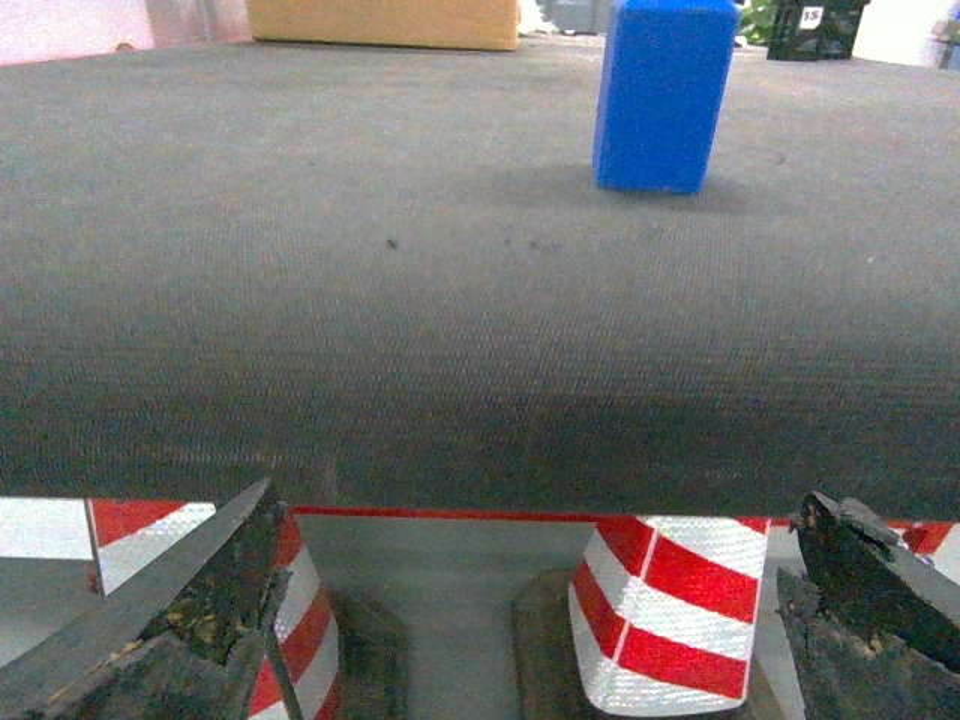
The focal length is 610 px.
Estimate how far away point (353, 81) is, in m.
0.55
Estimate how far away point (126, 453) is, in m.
0.17
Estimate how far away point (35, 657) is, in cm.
6.1
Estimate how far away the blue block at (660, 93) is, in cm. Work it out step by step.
Real span ≈ 4.6 cm
Edges: (602, 86), (720, 101)
Apparent span = sqrt((720 - 602)^2 + (101 - 86)^2) = 119 px
Distance = focal length * real span / apparent span = 610 * 4.6 / 119 = 23.6 cm
